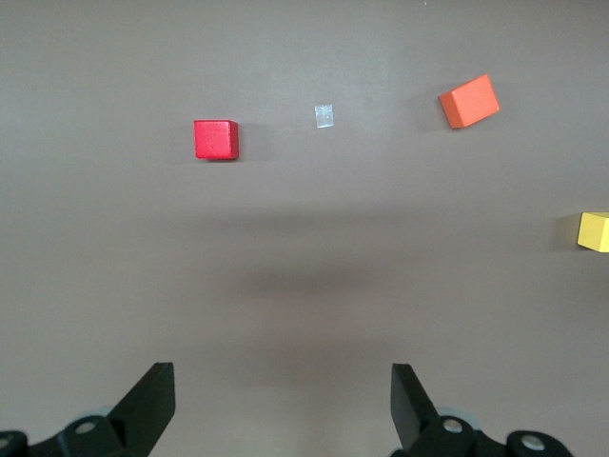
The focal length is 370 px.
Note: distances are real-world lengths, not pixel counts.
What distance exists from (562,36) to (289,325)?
0.564 m

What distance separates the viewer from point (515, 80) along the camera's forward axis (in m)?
0.506

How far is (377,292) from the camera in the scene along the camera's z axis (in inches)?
22.78

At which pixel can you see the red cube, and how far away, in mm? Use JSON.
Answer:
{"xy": [216, 139], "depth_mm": 483}

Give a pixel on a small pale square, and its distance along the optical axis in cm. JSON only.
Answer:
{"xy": [324, 115], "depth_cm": 52.1}

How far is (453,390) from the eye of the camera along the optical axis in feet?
2.017

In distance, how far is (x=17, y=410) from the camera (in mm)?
638

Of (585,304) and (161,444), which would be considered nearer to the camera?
(585,304)

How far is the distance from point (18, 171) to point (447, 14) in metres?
0.652

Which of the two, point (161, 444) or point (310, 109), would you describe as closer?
point (310, 109)

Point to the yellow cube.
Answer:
(596, 232)

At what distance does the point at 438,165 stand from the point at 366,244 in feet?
0.508

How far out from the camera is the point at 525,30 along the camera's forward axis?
492 millimetres

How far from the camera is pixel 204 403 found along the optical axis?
0.629 m

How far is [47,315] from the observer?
1.955 ft

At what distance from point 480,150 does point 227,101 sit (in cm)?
36.7

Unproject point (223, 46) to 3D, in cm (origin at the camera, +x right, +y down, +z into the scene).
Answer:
(-11.6, -25.6, 50.2)

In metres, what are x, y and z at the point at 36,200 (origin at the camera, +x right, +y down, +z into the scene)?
(-0.410, -0.049, 0.553)

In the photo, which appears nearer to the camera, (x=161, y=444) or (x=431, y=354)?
(x=431, y=354)

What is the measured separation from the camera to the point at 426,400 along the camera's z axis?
12.0 centimetres
